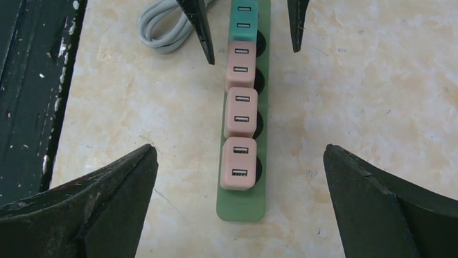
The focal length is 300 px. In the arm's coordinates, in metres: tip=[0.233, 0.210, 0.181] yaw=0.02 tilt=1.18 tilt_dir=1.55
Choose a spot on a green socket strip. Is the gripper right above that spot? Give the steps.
Green socket strip: pixel (242, 207)
Where the gripper would land: (233, 173)
Error right in the image ≈ 0.012 m
Error up in the image ≈ -0.025 m
Image right, in the arm's axes = (cos(yaw), sin(yaw)) = (cos(0.02), sin(0.02)) = (1.000, 0.020)
Image up, in the arm's axes = (-sin(yaw), cos(yaw)) = (-0.020, 1.000)
Move = error right × image right + error up × image up = 0.012 × (1.000, 0.020) + (-0.025) × (-0.020, 1.000) = (0.013, -0.025) m
New position = tip + move = (0.233, 0.210) + (0.013, -0.025) = (0.246, 0.185) m
Length of the move = √(0.013² + (-0.025)²) = 0.028 m
Lined up (within 0.02 m)? 0.028 ≥ 0.02, so no
